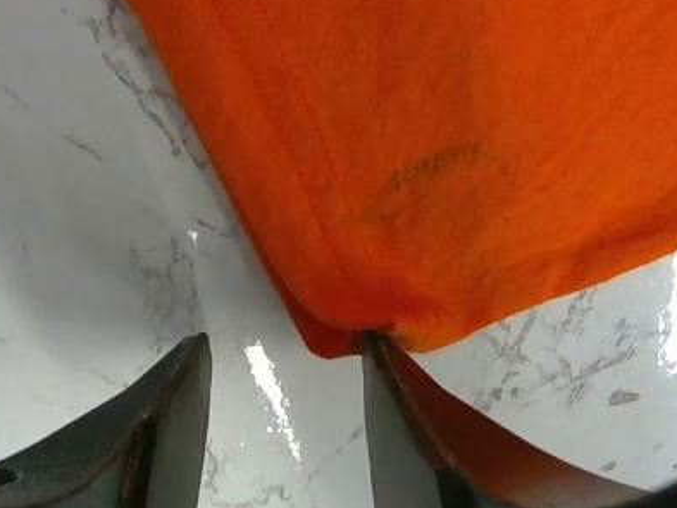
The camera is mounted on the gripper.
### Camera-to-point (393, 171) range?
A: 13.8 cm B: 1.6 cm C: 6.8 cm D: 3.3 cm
A

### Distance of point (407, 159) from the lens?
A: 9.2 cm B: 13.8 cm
B

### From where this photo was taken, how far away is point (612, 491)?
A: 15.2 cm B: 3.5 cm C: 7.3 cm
C

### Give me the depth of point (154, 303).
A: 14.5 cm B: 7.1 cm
A

